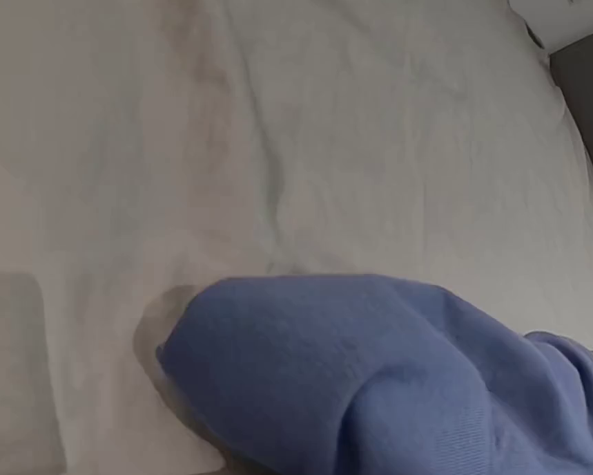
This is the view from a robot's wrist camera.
the point at (584, 49) depth estimate ... 1155mm.
measured depth of the point at (567, 66) ... 1203mm.
depth to the point at (548, 49) ... 1246mm.
true distance the point at (584, 49) to the point at (560, 54) ... 102mm.
the point at (560, 54) depth ... 1240mm.
the point at (536, 10) range from camera ... 1125mm.
depth of the point at (581, 117) ... 1106mm.
3D distance between the point at (581, 117) and the point at (548, 49) ... 356mm.
